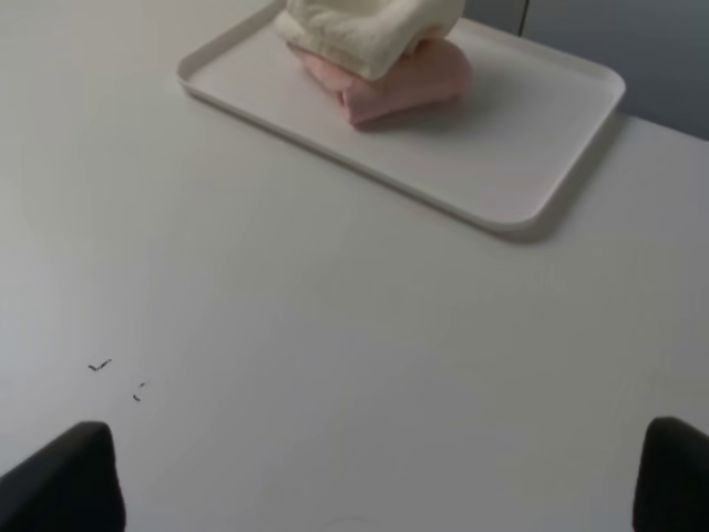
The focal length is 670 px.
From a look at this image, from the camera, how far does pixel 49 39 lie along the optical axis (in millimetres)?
684

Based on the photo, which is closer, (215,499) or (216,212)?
(215,499)

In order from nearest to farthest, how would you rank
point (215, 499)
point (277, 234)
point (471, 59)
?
point (215, 499), point (277, 234), point (471, 59)

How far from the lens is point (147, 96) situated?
2.044 ft

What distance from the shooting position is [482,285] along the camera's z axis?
482 millimetres

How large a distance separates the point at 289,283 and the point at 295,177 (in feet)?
0.377

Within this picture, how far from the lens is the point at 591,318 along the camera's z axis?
46.5cm

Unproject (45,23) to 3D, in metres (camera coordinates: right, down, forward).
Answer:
(-0.321, -0.258, 0.705)

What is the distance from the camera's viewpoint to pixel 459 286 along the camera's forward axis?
48.1 centimetres

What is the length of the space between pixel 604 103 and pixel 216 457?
48.1 centimetres

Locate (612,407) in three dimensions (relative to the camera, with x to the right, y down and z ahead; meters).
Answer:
(0.161, 0.085, 0.418)

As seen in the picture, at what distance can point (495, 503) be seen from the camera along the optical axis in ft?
1.230

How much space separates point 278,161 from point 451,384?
0.828ft

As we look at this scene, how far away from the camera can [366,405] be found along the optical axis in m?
0.414

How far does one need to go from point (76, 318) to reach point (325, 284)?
169 millimetres

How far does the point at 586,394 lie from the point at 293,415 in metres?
0.185

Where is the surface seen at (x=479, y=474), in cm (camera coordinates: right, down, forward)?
(7.3, 11.7, 38.6)

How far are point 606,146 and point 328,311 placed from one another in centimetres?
30.6

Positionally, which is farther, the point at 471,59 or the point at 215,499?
the point at 471,59

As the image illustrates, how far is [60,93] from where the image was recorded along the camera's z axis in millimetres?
623

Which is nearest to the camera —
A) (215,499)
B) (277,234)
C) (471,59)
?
(215,499)

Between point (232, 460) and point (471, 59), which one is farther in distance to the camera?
point (471, 59)

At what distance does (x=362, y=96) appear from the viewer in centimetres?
58.3
